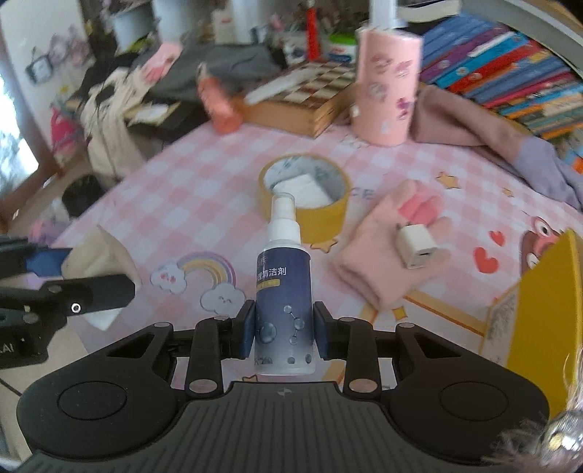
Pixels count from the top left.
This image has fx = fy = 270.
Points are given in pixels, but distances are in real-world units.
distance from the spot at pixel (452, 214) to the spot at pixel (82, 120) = 0.88 m.
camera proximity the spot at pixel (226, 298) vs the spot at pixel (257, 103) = The spot at pixel (226, 298).
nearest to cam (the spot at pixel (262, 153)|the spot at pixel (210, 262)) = The spot at pixel (210, 262).
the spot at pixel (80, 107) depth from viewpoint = 0.57 m.
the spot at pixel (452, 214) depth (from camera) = 0.26 m.
